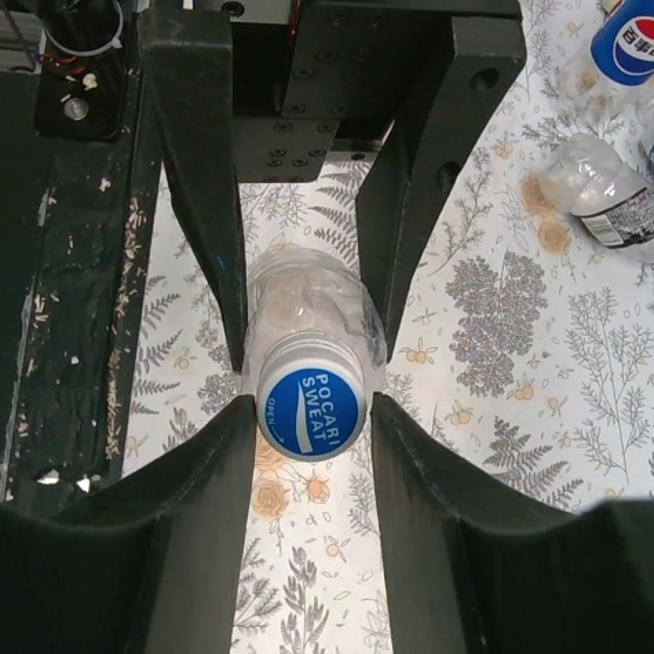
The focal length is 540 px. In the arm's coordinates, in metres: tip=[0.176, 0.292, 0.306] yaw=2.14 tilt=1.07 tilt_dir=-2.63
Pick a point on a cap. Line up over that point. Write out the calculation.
Cap: pixel (310, 384)
Going straight down, the gripper lands at: (313, 406)
Error right in the picture ≈ -0.002 m
Error up in the picture ≈ 0.005 m
Picture right, in the arm's axes = (cos(yaw), sin(yaw)) = (cos(2.14), sin(2.14)) = (-0.539, 0.842)
Picture up, in the arm's axes = (-sin(yaw), cos(yaw)) = (-0.842, -0.539)
Move = error right · picture right + error up · picture up = -0.002 · (-0.539, 0.842) + 0.005 · (-0.842, -0.539) = (-0.003, -0.004) m
New position = tip + move = (0.176, 0.292) + (-0.003, -0.004) = (0.173, 0.288) m
Distance to move = √((-0.003)² + (-0.004)²) = 0.005 m
Lined up before the move (within 0.02 m)? 0.005 < 0.02, so yes
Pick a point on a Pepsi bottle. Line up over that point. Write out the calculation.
Pepsi bottle: pixel (643, 33)
Going straight down, the gripper lands at: (313, 406)
Error right in the picture ≈ 0.254 m
Error up in the picture ≈ 0.284 m
Picture right, in the arm's axes = (cos(yaw), sin(yaw)) = (cos(2.14), sin(2.14)) = (-0.539, 0.842)
Picture up, in the arm's axes = (-sin(yaw), cos(yaw)) = (-0.842, -0.539)
Move = error right · picture right + error up · picture up = 0.254 · (-0.539, 0.842) + 0.284 · (-0.842, -0.539) = (-0.376, 0.061) m
New position = tip + move = (0.176, 0.292) + (-0.376, 0.061) = (-0.200, 0.353) m
Distance to move = √((-0.376)² + 0.061²) = 0.381 m
Lined up before the move (within 0.02 m)? 0.381 ≥ 0.02, so no
